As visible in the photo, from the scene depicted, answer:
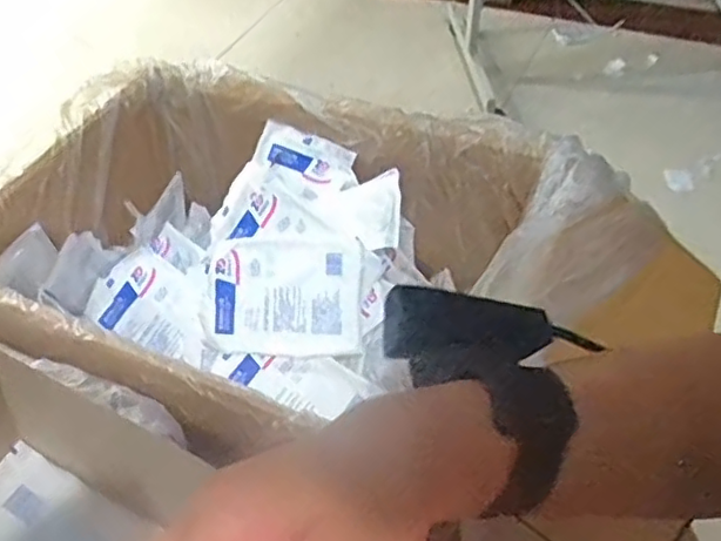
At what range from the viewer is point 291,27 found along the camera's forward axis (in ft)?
6.644

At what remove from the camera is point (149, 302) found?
0.857 metres

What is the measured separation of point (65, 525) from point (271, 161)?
1.886ft

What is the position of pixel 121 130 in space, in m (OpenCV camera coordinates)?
(-0.313, -0.183, 0.916)

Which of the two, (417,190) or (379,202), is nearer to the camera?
(379,202)

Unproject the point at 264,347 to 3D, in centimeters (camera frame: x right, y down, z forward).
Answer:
(-10.6, 8.6, 78.1)

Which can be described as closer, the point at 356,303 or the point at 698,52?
the point at 356,303

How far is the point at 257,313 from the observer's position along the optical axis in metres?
0.782

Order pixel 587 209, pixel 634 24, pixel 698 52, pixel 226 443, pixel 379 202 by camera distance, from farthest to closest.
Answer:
pixel 634 24, pixel 698 52, pixel 379 202, pixel 587 209, pixel 226 443

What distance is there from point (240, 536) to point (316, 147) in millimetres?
734

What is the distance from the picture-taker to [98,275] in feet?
3.034

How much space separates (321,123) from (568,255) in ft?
1.183

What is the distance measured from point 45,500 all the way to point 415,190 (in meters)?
0.586

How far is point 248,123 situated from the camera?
96.4 centimetres

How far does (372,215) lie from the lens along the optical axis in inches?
31.35

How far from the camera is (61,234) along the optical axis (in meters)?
0.862

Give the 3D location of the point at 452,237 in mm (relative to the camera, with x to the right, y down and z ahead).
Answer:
(115, -41, 930)

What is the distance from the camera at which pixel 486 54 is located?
2.166 m

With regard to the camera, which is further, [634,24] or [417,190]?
[634,24]

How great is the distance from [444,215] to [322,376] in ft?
0.896

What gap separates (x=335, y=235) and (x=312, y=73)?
1.389m

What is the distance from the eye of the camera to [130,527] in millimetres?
450

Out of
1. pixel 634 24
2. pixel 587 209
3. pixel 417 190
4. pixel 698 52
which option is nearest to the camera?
pixel 587 209
